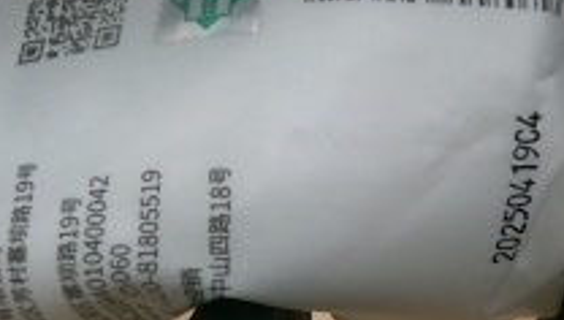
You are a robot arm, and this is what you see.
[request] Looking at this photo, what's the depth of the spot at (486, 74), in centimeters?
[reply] 6.7
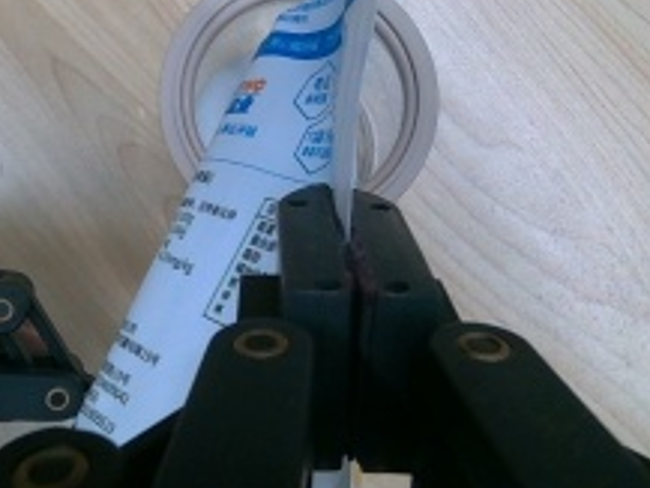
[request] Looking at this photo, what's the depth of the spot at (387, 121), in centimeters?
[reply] 18.9
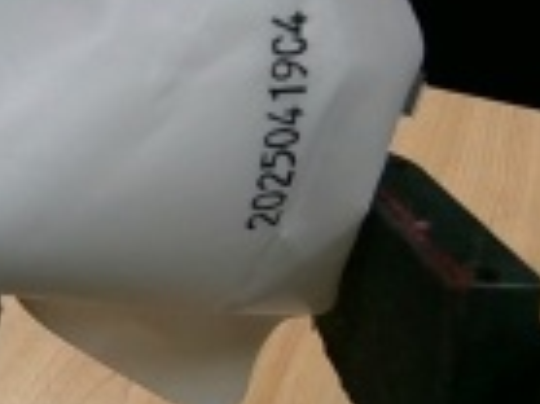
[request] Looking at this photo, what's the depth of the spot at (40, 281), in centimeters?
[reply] 7.4
